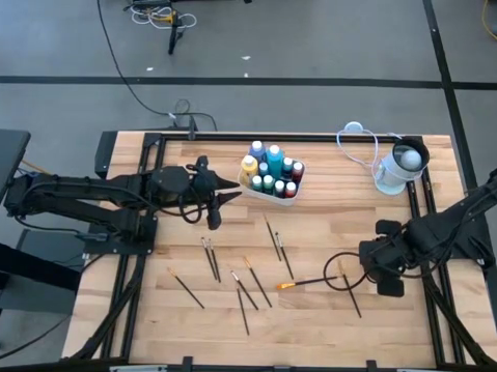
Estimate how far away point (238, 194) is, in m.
0.830
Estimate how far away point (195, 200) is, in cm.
77.3
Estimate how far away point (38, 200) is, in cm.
70.4
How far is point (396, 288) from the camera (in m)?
0.771
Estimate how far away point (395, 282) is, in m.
0.777
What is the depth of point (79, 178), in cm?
70.8
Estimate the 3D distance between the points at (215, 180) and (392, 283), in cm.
47.7
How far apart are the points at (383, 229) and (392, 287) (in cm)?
14.1
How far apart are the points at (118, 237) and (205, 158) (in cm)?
35.6
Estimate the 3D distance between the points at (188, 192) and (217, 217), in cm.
8.8
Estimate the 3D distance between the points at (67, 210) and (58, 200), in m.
0.032
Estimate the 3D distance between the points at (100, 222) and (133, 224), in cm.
8.3
